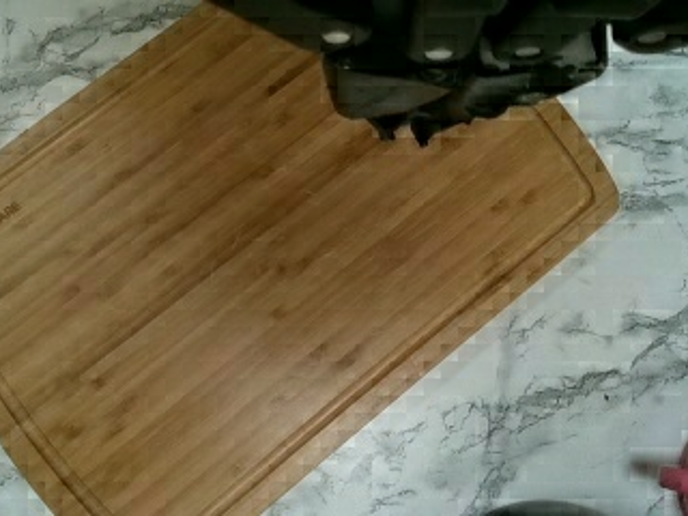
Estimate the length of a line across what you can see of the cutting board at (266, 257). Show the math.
Physical size ≈ 29.6 cm
Edges: (120, 62), (381, 410)
Size in the image = sqrt((381 - 120)^2 + (410 - 62)^2) = 435 px
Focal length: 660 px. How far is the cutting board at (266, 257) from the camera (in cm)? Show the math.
Depth = focal length * physical size / size in the image = 660 * 29.6 / 435 = 44.9 cm
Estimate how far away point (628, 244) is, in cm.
45.2
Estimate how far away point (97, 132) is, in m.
0.454
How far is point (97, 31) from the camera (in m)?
0.475
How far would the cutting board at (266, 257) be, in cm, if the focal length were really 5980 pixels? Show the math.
Depth = focal length * physical size / size in the image = 5980 * 29.6 / 435 = 406.9 cm
